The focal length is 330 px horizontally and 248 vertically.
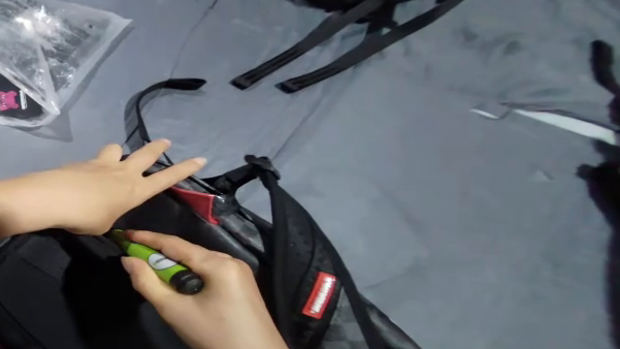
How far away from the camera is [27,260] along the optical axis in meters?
0.232

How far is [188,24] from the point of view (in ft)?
2.063

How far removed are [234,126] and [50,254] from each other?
1.242ft

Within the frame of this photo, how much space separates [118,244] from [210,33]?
0.559 m

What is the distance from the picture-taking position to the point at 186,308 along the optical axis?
8.44 inches

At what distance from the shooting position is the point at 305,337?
0.323 metres

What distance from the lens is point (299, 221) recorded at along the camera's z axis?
34.6 centimetres

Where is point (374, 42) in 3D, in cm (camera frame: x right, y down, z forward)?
(9.5, -30.3, 80.9)

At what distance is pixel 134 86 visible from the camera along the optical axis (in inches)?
19.29

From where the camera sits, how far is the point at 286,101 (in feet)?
2.083

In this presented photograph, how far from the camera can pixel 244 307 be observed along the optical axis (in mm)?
227

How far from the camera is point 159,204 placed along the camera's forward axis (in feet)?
0.981

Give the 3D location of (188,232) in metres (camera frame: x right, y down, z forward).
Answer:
(-0.081, 0.069, 0.312)

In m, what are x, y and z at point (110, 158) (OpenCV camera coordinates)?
(-0.131, -0.020, 0.259)

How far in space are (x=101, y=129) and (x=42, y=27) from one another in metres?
0.225
